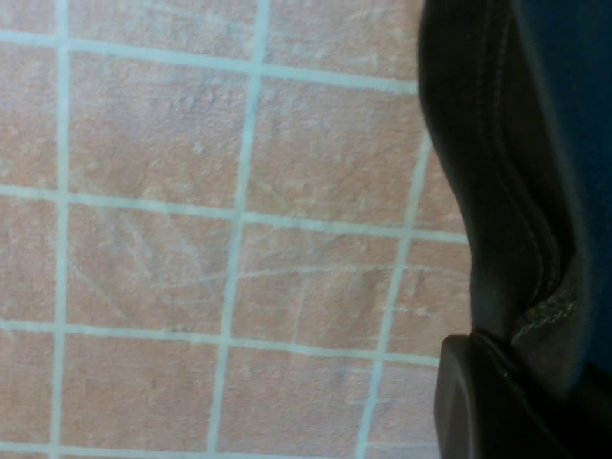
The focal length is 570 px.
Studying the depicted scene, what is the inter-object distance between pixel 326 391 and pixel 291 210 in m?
0.06

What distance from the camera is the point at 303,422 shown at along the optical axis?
0.18m

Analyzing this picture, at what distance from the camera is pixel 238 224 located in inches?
6.45

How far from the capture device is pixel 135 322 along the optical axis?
6.64 inches

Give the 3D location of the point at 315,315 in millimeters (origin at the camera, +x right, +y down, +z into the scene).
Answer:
(3, 26, 174)

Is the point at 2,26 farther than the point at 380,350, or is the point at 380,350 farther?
the point at 380,350

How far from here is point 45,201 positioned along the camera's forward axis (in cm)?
15.6

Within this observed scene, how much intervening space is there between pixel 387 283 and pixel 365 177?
0.109 ft

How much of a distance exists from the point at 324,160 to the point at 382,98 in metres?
0.02

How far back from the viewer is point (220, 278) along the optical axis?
168 mm

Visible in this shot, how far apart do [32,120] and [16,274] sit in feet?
0.15

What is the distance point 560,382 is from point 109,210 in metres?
0.12

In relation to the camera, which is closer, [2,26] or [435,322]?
[2,26]

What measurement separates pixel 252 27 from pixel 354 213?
0.190ft

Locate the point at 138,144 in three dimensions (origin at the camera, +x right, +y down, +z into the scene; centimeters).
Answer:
(-4.6, -2.3, 15.5)

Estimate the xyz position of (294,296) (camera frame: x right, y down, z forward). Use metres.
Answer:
(-0.004, 0.020, 0.172)

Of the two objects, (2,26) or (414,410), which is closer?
(2,26)

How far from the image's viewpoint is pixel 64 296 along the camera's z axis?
16.4cm

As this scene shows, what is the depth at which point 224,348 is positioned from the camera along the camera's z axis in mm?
174

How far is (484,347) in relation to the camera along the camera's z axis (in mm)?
110

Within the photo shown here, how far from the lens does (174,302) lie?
0.552 feet
